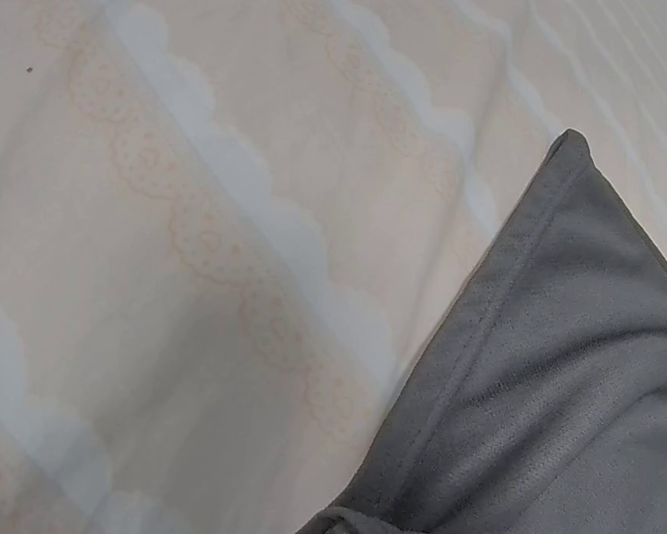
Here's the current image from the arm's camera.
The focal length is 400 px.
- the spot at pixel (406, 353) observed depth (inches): 4.8
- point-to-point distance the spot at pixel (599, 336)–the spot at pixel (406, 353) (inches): 3.9
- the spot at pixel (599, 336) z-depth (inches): 5.9
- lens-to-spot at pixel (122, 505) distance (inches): 3.3
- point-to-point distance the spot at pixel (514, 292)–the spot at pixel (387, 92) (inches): 3.5
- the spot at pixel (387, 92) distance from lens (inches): 5.9
